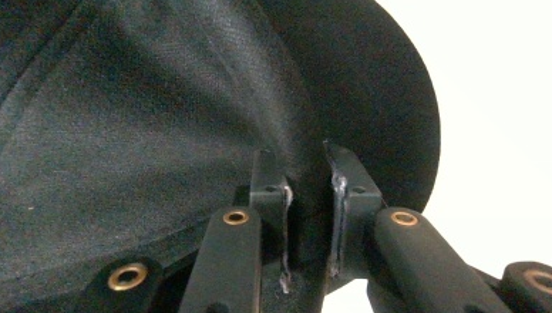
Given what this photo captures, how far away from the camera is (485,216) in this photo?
32.5cm

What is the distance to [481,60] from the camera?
328 millimetres

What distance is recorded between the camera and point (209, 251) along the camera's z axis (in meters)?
0.063

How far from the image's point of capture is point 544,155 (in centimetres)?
31.1

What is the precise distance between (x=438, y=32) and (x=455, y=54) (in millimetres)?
31

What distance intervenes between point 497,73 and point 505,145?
76 millimetres

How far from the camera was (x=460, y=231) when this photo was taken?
1.087 feet

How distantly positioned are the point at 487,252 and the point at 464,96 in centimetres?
16.6

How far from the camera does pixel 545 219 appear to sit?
0.310 meters

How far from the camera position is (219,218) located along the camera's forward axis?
0.074 meters

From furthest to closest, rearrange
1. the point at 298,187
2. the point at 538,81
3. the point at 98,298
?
the point at 538,81 > the point at 298,187 > the point at 98,298

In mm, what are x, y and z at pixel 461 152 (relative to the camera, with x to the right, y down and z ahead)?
(198, -4, 331)

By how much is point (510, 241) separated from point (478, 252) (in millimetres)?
31

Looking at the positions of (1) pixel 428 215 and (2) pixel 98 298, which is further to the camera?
(1) pixel 428 215

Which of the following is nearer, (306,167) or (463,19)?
(306,167)

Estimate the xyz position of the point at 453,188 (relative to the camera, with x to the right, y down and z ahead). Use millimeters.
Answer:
(190, 34, 333)

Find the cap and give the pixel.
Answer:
[147,114]

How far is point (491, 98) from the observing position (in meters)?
0.324
